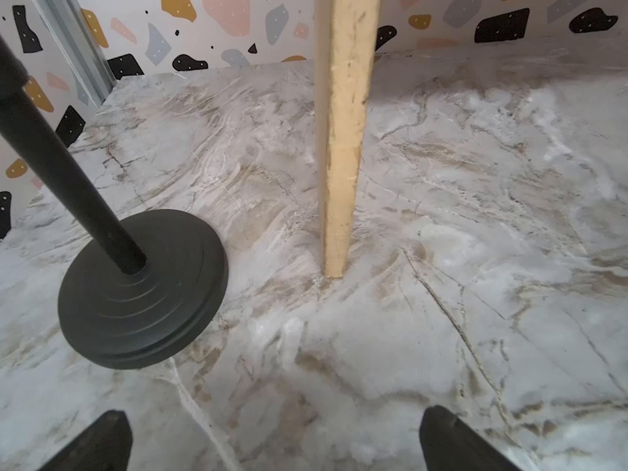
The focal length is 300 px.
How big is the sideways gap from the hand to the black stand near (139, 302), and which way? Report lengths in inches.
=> Left by 3.3 inches
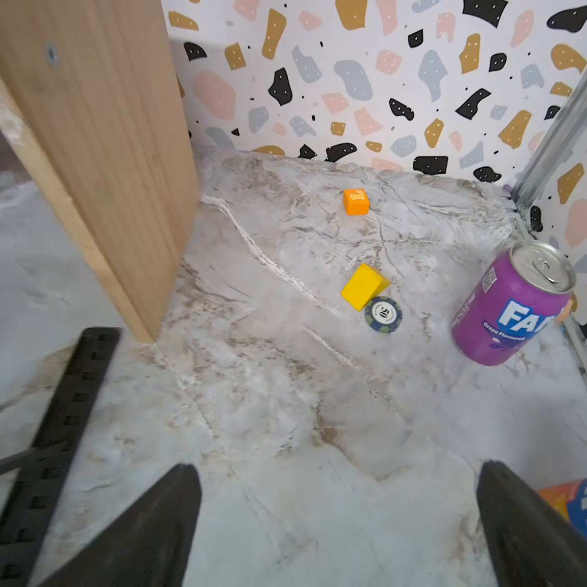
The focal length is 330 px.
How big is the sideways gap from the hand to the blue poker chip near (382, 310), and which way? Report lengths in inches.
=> Right by 1.6 inches
